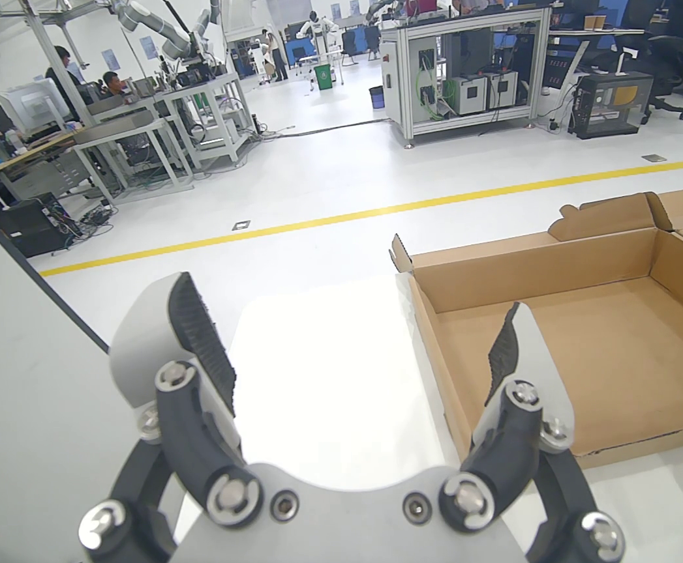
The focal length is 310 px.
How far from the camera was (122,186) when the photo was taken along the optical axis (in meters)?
3.627

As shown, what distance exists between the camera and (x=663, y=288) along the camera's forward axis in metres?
0.355

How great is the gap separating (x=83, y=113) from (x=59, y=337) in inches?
157.95

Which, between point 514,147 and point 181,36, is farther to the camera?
point 181,36

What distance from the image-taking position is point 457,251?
62.0 centimetres

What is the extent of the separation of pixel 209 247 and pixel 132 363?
7.478 feet

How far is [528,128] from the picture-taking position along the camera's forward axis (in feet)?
9.066

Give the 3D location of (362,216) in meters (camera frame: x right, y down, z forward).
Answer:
(0.142, -0.442, 2.118)

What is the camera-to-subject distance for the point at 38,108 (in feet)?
9.571

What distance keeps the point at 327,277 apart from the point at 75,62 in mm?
4235

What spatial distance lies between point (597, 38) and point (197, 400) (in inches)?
146.91

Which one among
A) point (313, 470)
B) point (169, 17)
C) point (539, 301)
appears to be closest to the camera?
point (313, 470)

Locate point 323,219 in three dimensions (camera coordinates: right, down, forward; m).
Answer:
(-0.125, -0.431, 2.180)

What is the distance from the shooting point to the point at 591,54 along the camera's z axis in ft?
8.879

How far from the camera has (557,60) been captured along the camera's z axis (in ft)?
8.762

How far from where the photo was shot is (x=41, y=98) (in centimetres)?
294.3

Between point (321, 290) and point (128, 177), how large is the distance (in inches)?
170.03

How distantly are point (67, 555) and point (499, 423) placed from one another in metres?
0.640

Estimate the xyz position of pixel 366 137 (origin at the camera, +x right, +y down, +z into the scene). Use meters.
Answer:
(0.274, -1.556, 3.370)

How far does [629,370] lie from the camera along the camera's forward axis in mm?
287

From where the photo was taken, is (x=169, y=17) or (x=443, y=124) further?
(x=169, y=17)

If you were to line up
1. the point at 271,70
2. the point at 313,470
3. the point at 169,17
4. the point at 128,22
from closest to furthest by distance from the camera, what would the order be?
the point at 313,470
the point at 128,22
the point at 169,17
the point at 271,70

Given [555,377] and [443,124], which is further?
[443,124]
